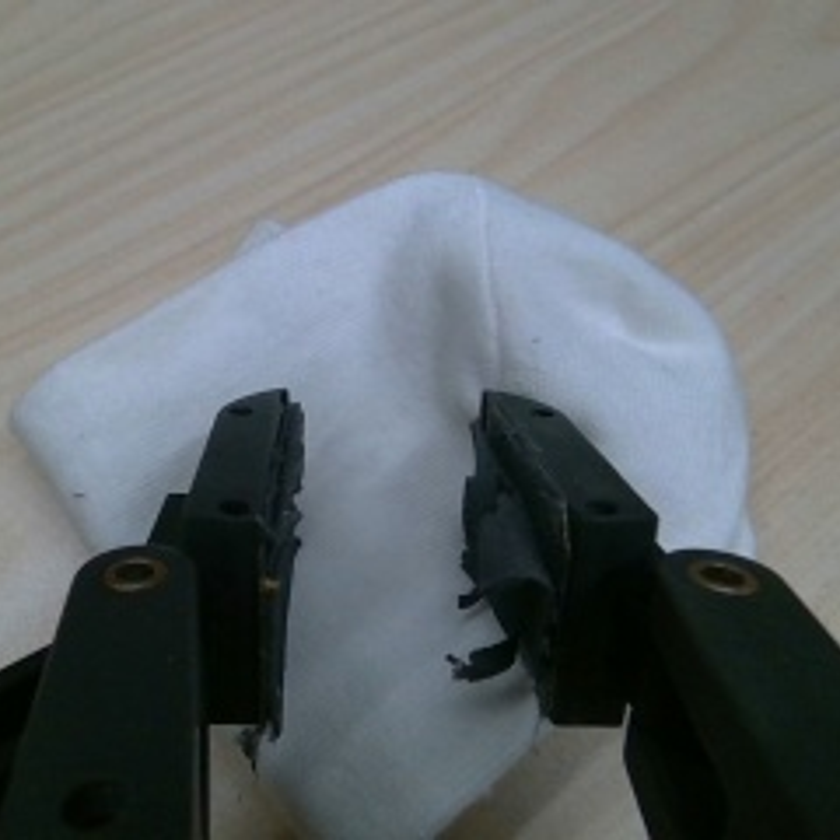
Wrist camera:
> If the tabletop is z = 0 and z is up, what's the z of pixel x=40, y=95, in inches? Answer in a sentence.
It's 0.0 inches up.
